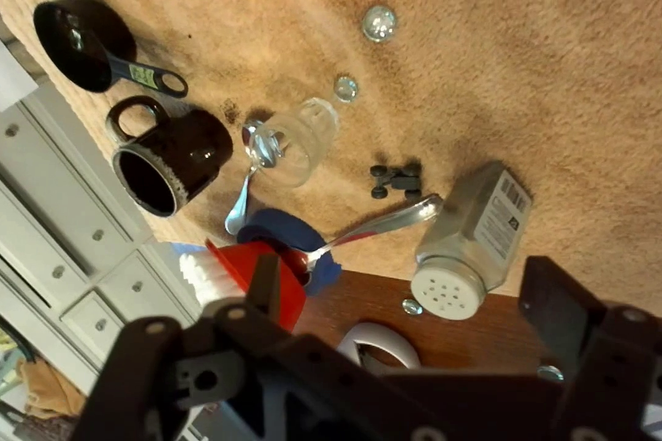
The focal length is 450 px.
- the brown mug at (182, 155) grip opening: 104 mm
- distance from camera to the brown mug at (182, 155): 387 mm
